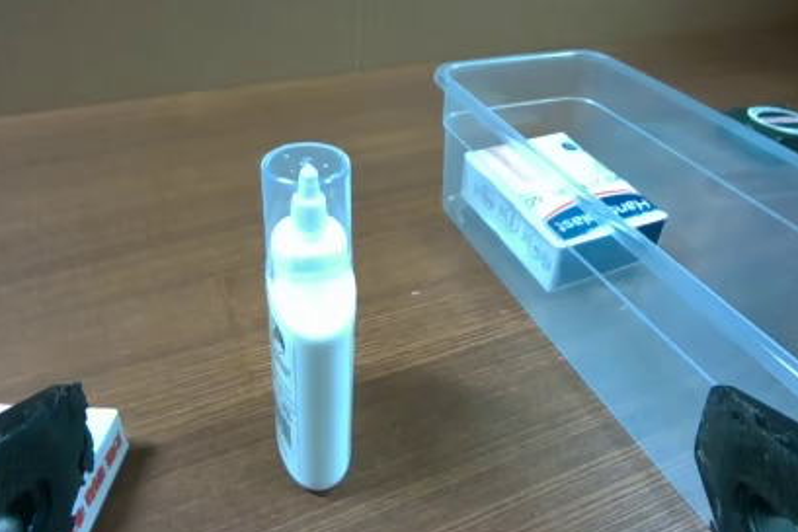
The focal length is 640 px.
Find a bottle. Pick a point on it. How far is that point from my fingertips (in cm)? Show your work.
Where the fingertips would meet: pixel (390, 418), depth ≈ 9.5 cm
Bottle: pixel (311, 287), depth ≈ 20.7 cm
Forward = object depth − fingertip depth = 20.7 − 9.5 = 11.2 cm
Right of the fingertips ≈ -2.7 cm
Down from the fingertips ≈ -0.3 cm
Distance = √(forward² + right² + down²) = √(11.2² + (-2.7)² + (-0.3)²) = 11.5 cm
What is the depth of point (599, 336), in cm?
29.4
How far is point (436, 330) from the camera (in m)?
0.34
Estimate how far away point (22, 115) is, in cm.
53.3
